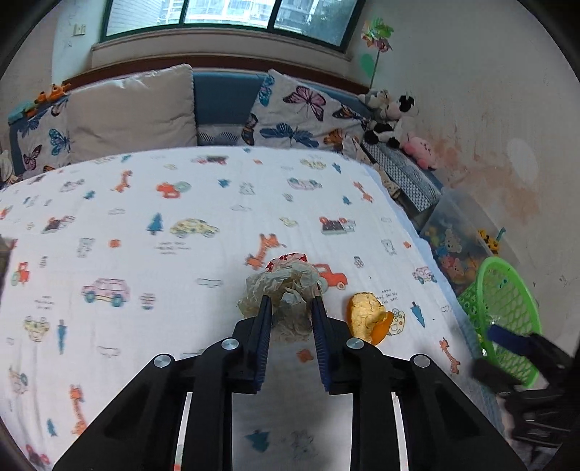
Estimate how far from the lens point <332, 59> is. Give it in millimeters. 1304 mm
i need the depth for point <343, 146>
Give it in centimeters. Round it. 92 cm
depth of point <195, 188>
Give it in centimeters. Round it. 26 cm
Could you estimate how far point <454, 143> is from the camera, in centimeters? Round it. 80 cm
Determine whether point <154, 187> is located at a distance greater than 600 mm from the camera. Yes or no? no
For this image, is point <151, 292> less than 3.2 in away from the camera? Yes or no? no
